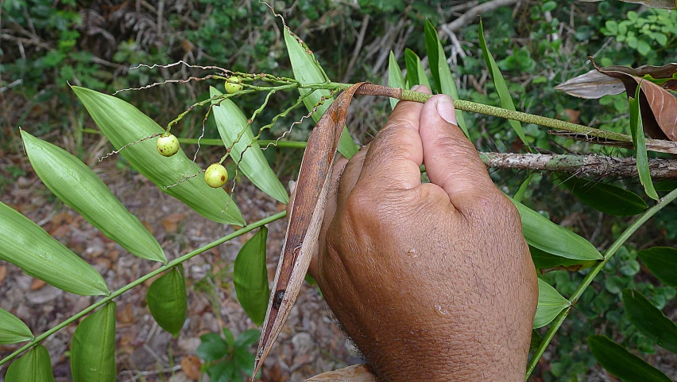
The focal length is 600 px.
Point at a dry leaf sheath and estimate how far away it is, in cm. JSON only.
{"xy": [308, 212], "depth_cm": 32.1}
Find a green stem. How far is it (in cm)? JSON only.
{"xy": [511, 115], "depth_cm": 38.6}
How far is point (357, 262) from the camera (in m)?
0.332
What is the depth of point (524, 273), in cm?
33.2
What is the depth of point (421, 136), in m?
0.364
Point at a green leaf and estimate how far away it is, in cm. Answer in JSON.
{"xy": [152, 161], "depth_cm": 42.0}
